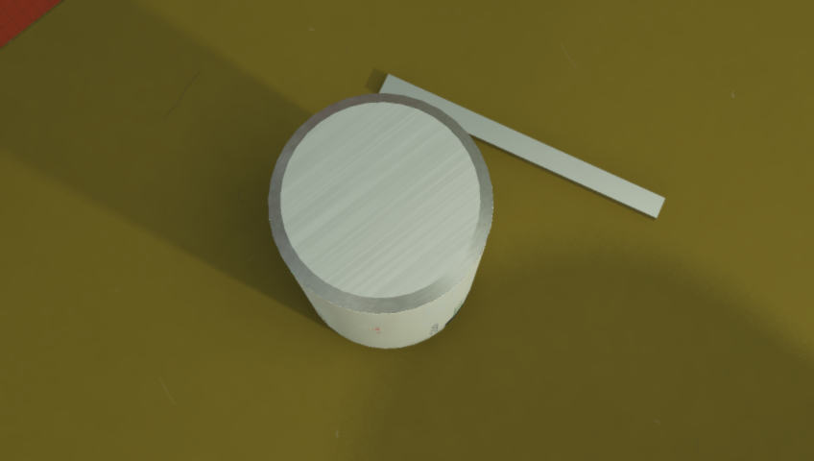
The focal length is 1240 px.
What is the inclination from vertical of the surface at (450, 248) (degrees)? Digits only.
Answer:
90
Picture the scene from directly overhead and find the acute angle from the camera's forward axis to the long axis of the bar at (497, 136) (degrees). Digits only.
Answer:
64
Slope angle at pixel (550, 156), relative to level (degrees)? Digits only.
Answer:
0
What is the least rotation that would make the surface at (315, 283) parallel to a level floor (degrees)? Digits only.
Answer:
46
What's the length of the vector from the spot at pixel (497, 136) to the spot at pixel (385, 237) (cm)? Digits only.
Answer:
13.8
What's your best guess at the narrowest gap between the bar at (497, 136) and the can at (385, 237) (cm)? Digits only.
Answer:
2.6
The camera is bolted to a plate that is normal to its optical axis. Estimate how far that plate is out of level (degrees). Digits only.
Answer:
10
